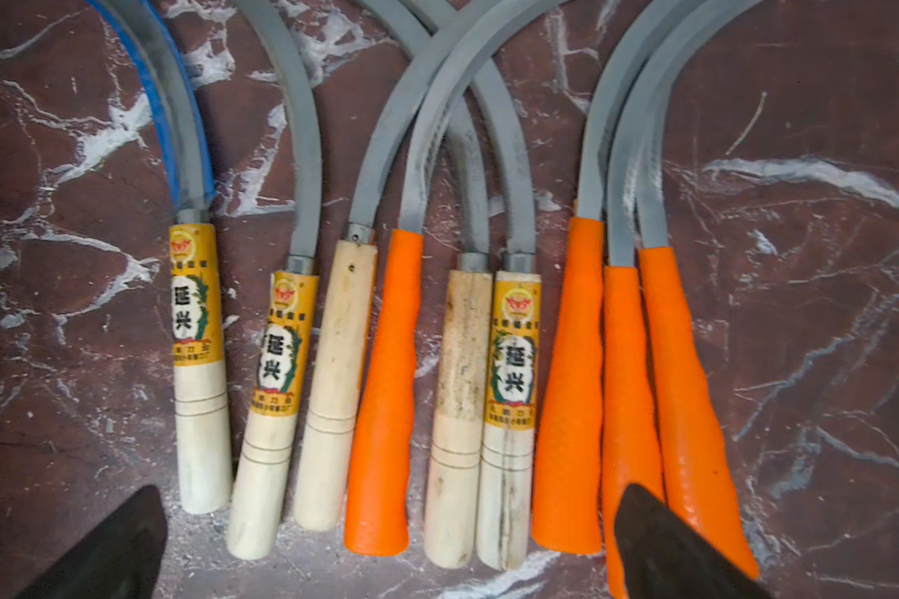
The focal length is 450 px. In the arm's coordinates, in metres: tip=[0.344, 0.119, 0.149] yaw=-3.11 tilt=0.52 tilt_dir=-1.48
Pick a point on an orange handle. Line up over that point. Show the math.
Orange handle: at (387, 414)
Going straight down, the gripper lands at: (400, 380)
Offset right in the picture ≈ -0.006 m
Offset up in the picture ≈ -0.015 m
Picture right, in the arm's axes = (cos(yaw), sin(yaw)) = (cos(-3.11), sin(-3.11)) = (-1.000, -0.032)
Picture up, in the arm's axes = (-sin(yaw), cos(yaw)) = (0.032, -1.000)
Move = offset right * picture right + offset up * picture up = -0.006 * (-1.000, -0.032) + (-0.015) * (0.032, -1.000) = (0.006, 0.015) m
Goal = tip + move = (0.344, 0.119) + (0.006, 0.015) = (0.350, 0.134) m
Distance to move = sqrt(0.006^2 + 0.015^2) = 0.016 m
Lined up to begin with (within 0.02 m)? 0.016 < 0.02, so yes
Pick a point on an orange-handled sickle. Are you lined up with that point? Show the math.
Orange-handled sickle: at (632, 450)
Going straight down, the gripper lands at: (400, 380)
Offset right in the picture ≈ 0.107 m
Offset up in the picture ≈ -0.027 m
Picture right, in the arm's axes = (cos(yaw), sin(yaw)) = (cos(-3.11), sin(-3.11)) = (-1.000, -0.032)
Picture up, in the arm's axes = (-sin(yaw), cos(yaw)) = (0.032, -1.000)
Move = offset right * picture right + offset up * picture up = 0.107 * (-1.000, -0.032) + (-0.027) * (0.032, -1.000) = (-0.108, 0.024) m
Goal = tip + move = (0.344, 0.119) + (-0.108, 0.024) = (0.236, 0.143) m
Distance to move = sqrt((-0.108)^2 + 0.024^2) = 0.111 m
Lined up (within 0.02 m)? 0.111 >= 0.02, so no
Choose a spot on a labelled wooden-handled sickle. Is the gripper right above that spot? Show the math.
Labelled wooden-handled sickle: at (293, 286)
Going straight down, the gripper lands at: (400, 380)
Offset right in the picture ≈ -0.051 m
Offset up in the picture ≈ 0.043 m
Picture right, in the arm's axes = (cos(yaw), sin(yaw)) = (cos(-3.11), sin(-3.11)) = (-1.000, -0.032)
Picture up, in the arm's axes = (-sin(yaw), cos(yaw)) = (0.032, -1.000)
Move = offset right * picture right + offset up * picture up = -0.051 * (-1.000, -0.032) + 0.043 * (0.032, -1.000) = (0.052, -0.041) m
Goal = tip + move = (0.344, 0.119) + (0.052, -0.041) = (0.396, 0.078) m
Distance to move = sqrt(0.052^2 + (-0.041)^2) = 0.066 m
Lined up (within 0.02 m)? 0.066 >= 0.02, so no
